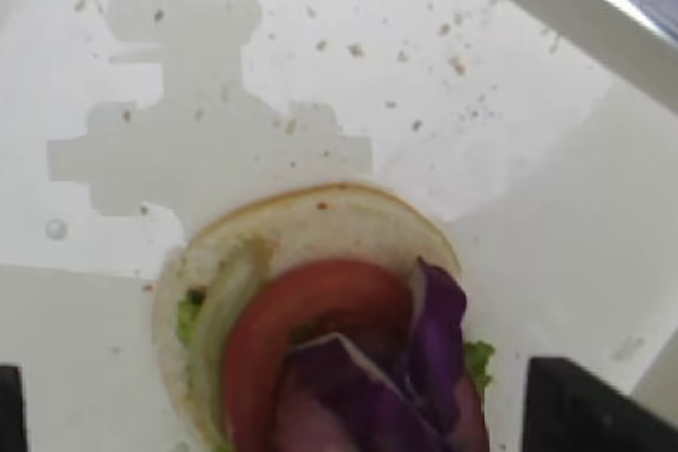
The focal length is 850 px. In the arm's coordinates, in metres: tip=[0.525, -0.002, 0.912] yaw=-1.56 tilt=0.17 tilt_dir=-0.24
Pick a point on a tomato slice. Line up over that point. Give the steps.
Tomato slice: pixel (305, 316)
Where the gripper would land: (253, 249)
Offset right in the picture ≈ 0.013 m
Offset up in the picture ≈ -0.015 m
Picture right, in the arm's axes = (cos(yaw), sin(yaw)) = (cos(-1.56), sin(-1.56)) = (0.011, -1.000)
Picture up, in the arm's axes = (-sin(yaw), cos(yaw)) = (1.000, 0.011)
Move = offset right × picture right + offset up × picture up = 0.013 × (0.011, -1.000) + (-0.015) × (1.000, 0.011) = (-0.015, -0.013) m
Target = tip + move = (0.525, -0.002) + (-0.015, -0.013) = (0.510, -0.015) m
Length of the move = √((-0.015)² + (-0.013)²) = 0.01985 m
Lined up before the move (within 0.02 m)? 0.01985 < 0.02, so yes
